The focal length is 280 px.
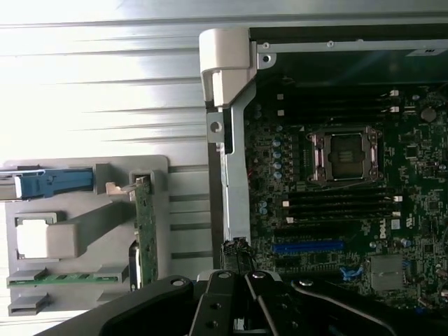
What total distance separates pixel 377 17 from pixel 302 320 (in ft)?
1.405

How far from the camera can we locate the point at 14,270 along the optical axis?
36.7 cm

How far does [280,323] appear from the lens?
7.6 cm

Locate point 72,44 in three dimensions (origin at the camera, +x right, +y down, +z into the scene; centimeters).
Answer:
(-20.2, -17.1, 36.6)

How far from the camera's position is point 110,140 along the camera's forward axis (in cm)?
37.2

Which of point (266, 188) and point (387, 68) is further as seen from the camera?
point (266, 188)

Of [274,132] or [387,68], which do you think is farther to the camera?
[274,132]

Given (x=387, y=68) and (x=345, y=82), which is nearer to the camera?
(x=387, y=68)

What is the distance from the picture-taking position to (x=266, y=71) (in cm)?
21.8

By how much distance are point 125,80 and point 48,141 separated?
13.5 centimetres

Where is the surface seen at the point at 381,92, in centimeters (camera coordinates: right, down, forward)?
(20.7, -10.2, 35.6)

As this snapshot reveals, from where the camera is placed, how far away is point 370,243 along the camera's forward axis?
14.46 inches

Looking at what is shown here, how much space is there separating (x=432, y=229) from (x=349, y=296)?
371 millimetres

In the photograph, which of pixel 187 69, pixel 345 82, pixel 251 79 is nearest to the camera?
pixel 251 79

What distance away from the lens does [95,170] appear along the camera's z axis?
32.9cm

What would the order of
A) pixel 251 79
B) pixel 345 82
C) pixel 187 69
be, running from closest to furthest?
pixel 251 79, pixel 345 82, pixel 187 69

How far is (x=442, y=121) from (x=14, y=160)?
58.0cm

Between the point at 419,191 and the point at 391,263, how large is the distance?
0.339 feet

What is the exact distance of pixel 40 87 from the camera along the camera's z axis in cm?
36.8

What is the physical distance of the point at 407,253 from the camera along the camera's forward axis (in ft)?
1.217

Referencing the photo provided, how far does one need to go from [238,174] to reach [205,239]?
0.625 ft

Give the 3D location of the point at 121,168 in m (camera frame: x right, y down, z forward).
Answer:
(-0.136, -0.003, 0.370)

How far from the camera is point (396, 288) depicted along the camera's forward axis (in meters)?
0.367
